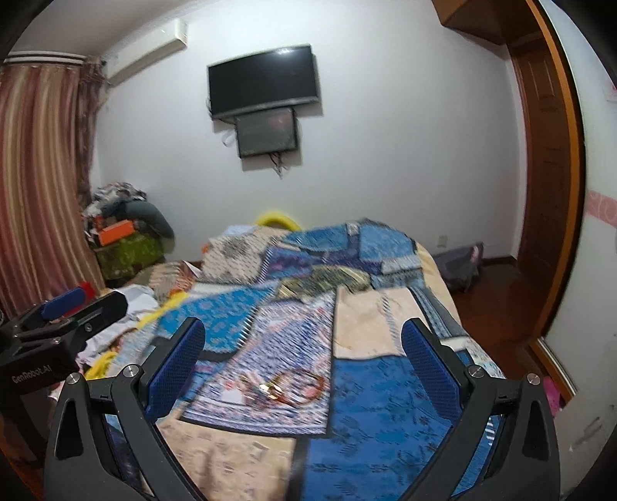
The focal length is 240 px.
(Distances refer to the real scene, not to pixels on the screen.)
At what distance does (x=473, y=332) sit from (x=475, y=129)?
4.636 feet

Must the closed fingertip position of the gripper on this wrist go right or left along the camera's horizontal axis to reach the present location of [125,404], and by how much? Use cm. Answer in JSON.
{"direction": "left", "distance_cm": 5.4}

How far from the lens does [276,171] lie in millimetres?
1523

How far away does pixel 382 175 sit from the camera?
146.2cm

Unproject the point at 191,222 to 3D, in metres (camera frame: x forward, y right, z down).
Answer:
(1.710, -0.853, -0.256)

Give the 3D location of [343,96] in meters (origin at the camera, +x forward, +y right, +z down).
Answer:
(1.283, 0.275, -1.028)

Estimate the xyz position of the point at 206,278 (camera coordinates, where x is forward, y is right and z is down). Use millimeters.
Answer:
(760, -317, 78)

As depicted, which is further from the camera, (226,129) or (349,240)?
(226,129)

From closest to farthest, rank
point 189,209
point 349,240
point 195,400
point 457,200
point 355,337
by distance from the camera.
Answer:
point 195,400 < point 355,337 < point 349,240 < point 457,200 < point 189,209

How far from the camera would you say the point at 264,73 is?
1199 mm

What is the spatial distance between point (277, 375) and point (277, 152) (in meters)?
1.411

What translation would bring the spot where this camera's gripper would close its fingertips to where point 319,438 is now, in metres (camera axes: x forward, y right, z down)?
(0.042, 0.016, 0.132)

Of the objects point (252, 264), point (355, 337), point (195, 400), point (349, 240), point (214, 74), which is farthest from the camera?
point (214, 74)

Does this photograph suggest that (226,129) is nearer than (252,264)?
No

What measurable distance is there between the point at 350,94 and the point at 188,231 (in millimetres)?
1554

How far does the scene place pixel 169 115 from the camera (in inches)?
54.97

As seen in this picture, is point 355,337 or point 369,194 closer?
point 355,337

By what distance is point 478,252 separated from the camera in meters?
1.294

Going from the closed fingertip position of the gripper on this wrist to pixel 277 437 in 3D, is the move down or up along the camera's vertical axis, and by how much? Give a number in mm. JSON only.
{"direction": "down", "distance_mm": 137}

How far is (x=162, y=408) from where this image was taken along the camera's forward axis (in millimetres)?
62

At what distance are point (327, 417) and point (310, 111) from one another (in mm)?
1586

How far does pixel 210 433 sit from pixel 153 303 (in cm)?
87.9

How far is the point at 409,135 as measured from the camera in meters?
1.330

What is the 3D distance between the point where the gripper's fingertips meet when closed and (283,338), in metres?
0.222

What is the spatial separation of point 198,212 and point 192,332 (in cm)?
177.9

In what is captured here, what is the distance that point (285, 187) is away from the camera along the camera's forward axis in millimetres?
1561

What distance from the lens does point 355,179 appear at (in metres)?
1.492
